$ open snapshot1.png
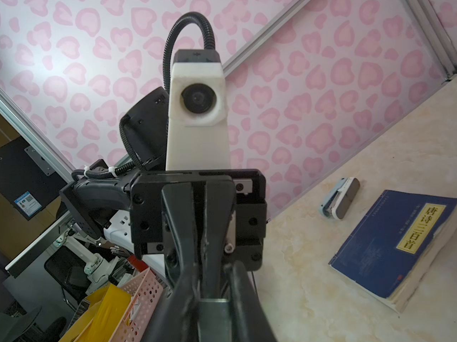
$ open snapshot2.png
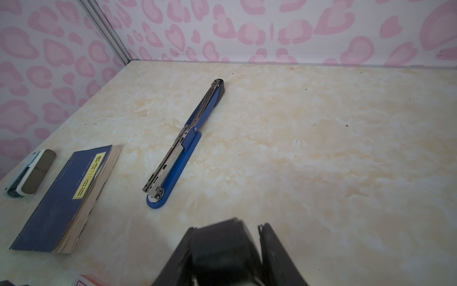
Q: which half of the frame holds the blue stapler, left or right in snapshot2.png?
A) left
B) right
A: A
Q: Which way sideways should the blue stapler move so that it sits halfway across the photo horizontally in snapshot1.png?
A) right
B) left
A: B
